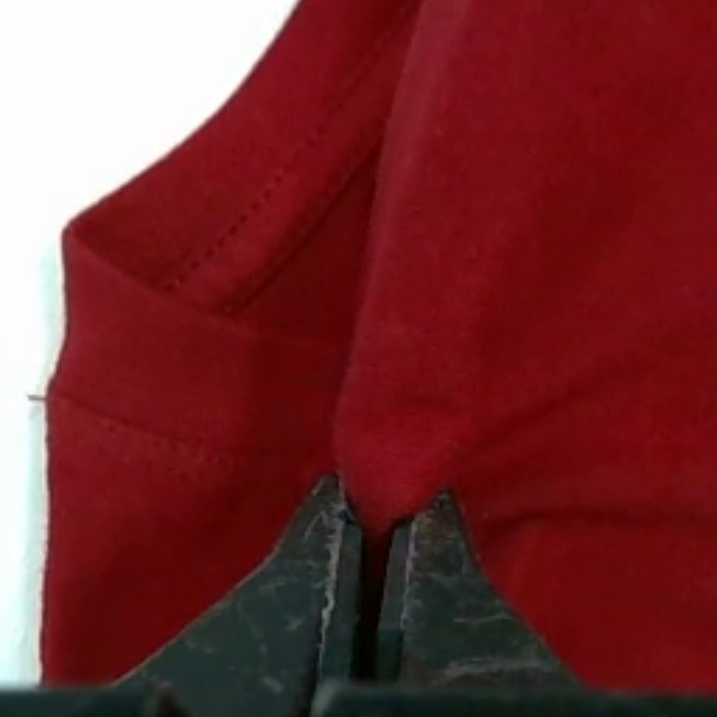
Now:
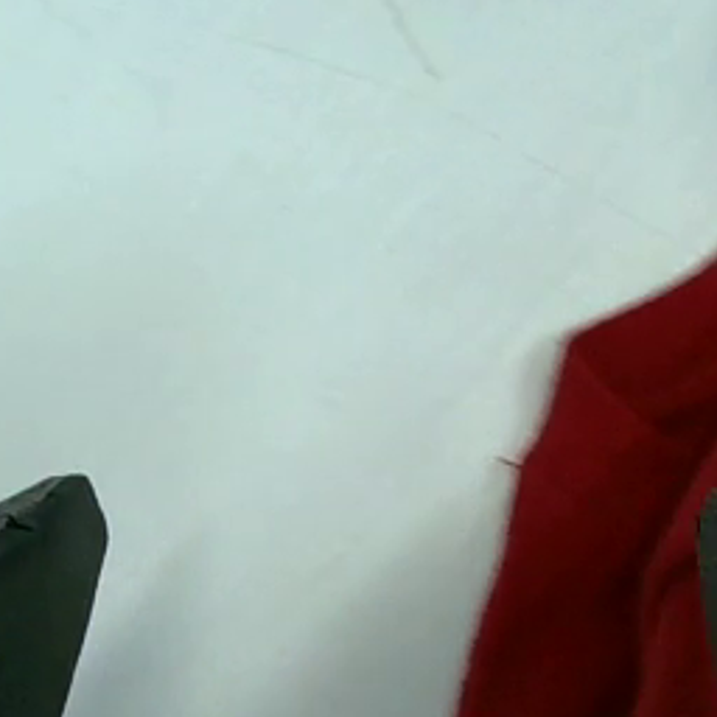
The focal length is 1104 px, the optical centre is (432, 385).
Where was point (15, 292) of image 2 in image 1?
out of view
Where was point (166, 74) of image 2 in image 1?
out of view
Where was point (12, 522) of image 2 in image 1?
on the gripper
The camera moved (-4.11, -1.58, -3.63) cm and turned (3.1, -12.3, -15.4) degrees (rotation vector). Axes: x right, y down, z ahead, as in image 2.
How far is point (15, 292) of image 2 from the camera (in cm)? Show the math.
Same point in image 1: out of view, so can't triangulate
Depth by eye ≈ 23.0 cm
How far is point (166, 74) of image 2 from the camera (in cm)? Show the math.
Same point in image 1: out of view, so can't triangulate
Depth by eye ≈ 23.7 cm
